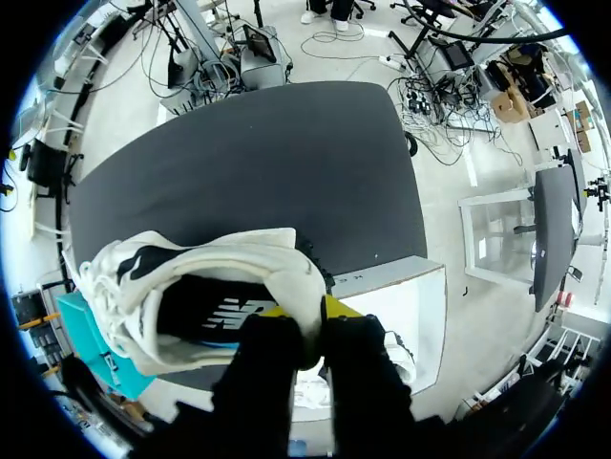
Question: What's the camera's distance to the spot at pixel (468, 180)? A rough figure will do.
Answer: 117 cm

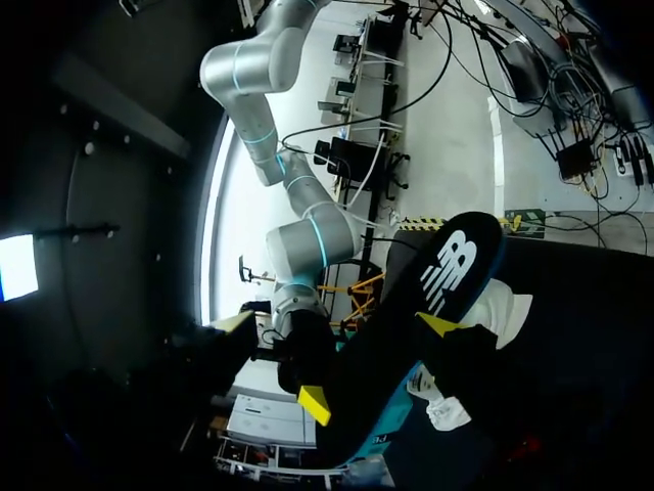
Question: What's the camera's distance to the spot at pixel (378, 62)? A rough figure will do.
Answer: 294 cm

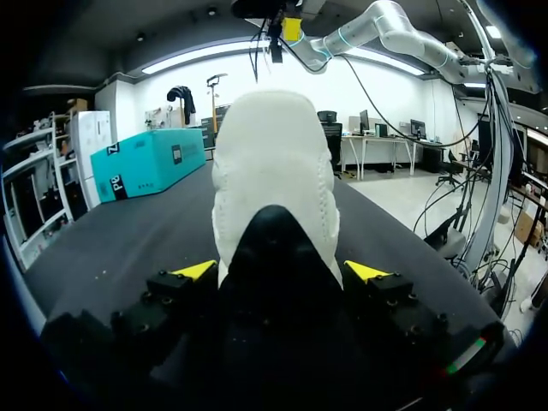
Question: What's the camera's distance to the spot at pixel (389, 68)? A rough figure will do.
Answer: 259 cm

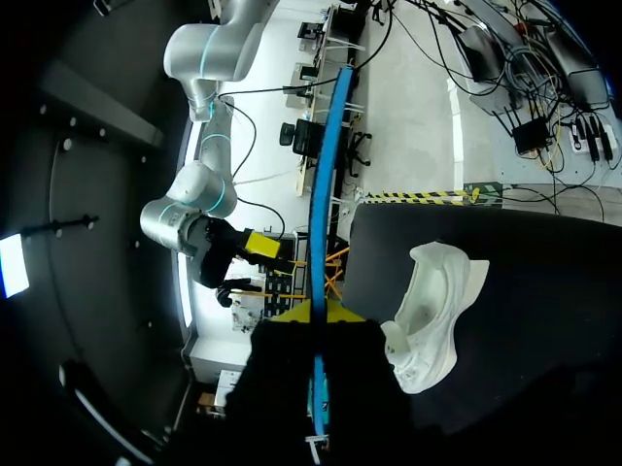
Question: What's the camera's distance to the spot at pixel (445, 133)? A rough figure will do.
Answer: 113 cm

